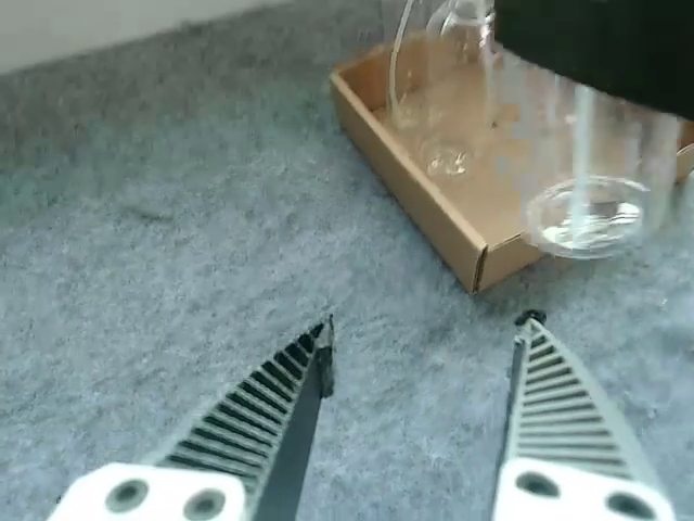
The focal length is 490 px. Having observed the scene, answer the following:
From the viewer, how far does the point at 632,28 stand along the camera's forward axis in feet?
0.232

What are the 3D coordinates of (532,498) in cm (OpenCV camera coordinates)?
(2.7, 3.5, 7.1)

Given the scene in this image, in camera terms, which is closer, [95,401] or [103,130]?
[95,401]

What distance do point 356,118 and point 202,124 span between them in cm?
12.3

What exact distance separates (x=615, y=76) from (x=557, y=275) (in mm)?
196

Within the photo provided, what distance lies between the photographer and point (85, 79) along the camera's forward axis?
38.1 centimetres

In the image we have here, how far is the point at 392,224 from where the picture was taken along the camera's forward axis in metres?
0.283

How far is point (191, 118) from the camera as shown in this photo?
34.7cm

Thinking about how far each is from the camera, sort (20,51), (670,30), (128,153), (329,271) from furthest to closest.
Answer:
(20,51), (128,153), (329,271), (670,30)

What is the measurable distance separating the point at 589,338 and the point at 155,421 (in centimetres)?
21.4

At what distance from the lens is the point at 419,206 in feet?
0.839

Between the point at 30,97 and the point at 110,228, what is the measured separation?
0.161 m

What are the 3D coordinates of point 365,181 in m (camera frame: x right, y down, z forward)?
(0.012, -0.048, 0.301)

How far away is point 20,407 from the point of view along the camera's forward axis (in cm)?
25.1

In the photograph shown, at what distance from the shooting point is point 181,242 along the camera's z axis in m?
0.293

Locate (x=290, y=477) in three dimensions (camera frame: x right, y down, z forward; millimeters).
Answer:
(-11, 43, 97)

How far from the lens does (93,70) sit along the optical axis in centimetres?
38.6

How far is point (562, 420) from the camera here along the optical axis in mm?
88

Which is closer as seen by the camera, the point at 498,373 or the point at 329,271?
the point at 498,373

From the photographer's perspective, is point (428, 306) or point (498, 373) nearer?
point (498, 373)

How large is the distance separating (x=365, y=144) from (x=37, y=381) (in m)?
0.220

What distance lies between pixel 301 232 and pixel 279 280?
0.033 metres

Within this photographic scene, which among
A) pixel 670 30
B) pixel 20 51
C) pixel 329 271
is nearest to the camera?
pixel 670 30
